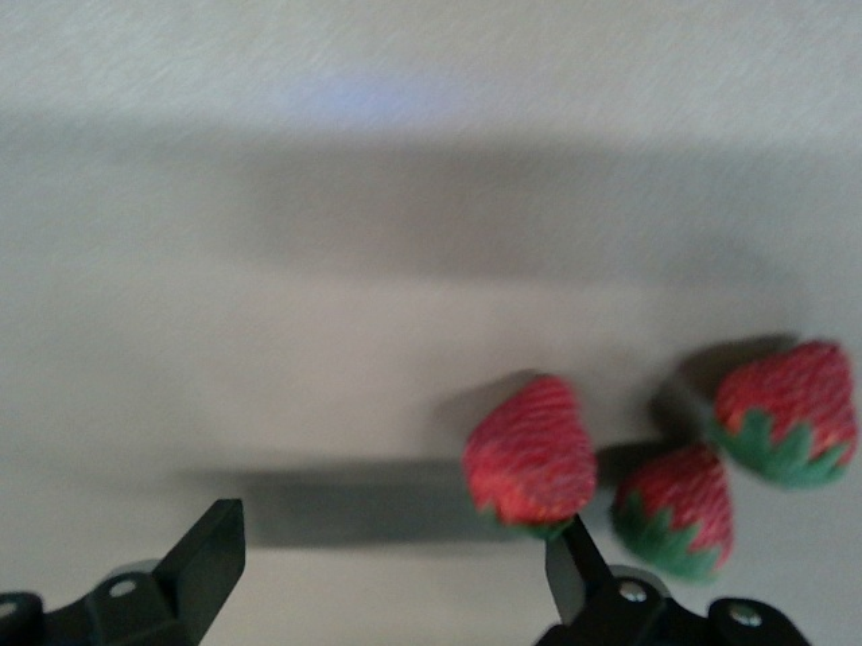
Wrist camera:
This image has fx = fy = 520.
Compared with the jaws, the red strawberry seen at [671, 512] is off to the right.
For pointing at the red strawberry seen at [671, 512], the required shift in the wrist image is up.
